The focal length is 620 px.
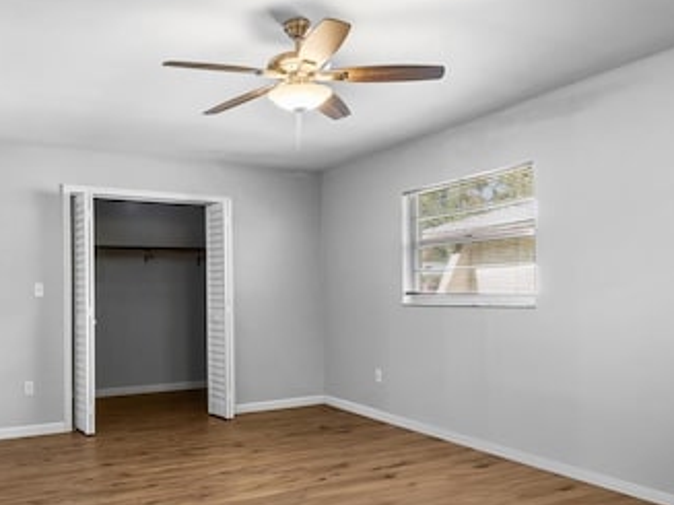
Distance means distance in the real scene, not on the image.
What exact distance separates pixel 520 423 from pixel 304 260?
2.77 metres

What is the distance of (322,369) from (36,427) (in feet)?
8.99

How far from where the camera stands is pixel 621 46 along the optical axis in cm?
340

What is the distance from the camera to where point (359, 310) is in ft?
18.9

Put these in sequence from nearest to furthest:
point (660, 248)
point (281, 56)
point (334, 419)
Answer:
point (281, 56) < point (660, 248) < point (334, 419)

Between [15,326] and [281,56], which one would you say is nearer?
[281,56]

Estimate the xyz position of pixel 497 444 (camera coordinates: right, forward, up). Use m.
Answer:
(1.09, 4.33, -1.32)

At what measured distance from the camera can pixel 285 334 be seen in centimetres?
607

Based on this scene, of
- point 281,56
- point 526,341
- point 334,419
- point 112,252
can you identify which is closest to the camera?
point 281,56

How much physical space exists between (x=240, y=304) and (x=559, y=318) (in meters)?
2.95

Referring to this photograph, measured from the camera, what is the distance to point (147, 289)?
22.6 feet

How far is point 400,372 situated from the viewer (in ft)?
17.2

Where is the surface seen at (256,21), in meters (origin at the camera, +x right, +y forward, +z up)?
(-0.38, 2.88, 1.04)

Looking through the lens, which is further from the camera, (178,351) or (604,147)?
(178,351)

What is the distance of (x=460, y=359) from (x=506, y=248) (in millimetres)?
881

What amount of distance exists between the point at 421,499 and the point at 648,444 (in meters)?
1.24

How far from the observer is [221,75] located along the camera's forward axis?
355cm

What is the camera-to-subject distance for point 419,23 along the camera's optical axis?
9.84 feet

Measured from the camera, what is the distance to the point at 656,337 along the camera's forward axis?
3.46m

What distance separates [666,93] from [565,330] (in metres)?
1.41

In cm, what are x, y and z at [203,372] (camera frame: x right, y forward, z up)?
(-159, 716, -142)

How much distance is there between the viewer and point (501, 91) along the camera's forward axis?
159 inches

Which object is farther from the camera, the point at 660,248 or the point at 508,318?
the point at 508,318
